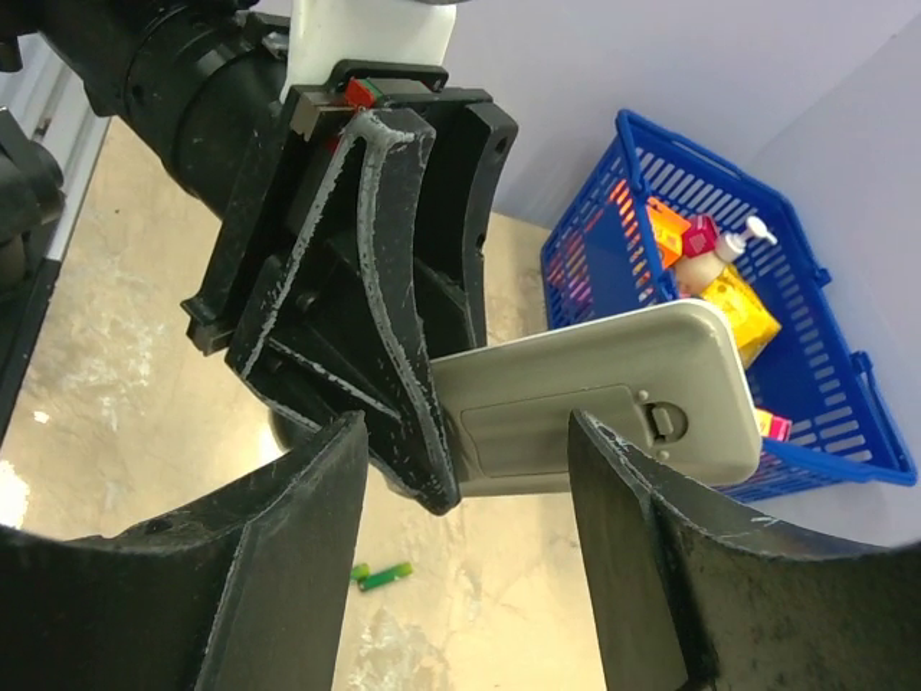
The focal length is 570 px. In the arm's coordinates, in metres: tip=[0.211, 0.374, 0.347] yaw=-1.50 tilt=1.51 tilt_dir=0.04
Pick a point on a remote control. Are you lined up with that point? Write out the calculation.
Remote control: pixel (603, 380)
Going straight down, the gripper lands at: (413, 471)
Gap right in the image ≈ 0.025 m
Gap up in the image ≈ 0.005 m
Image right, in the arm's axes = (cos(yaw), sin(yaw)) = (cos(-1.50), sin(-1.50)) = (0.071, -0.997)
Image up, in the arm's axes = (-sin(yaw), cos(yaw)) = (0.997, 0.071)
Move = gap right × image right + gap up × image up = 0.025 × (0.071, -0.997) + 0.005 × (0.997, 0.071) = (0.007, -0.025) m
New position = tip + move = (0.211, 0.374) + (0.007, -0.025) = (0.218, 0.349) m
Distance to move = √(0.007² + (-0.025)²) = 0.026 m
Lined up (within 0.02 m)? 0.026 ≥ 0.02, so no
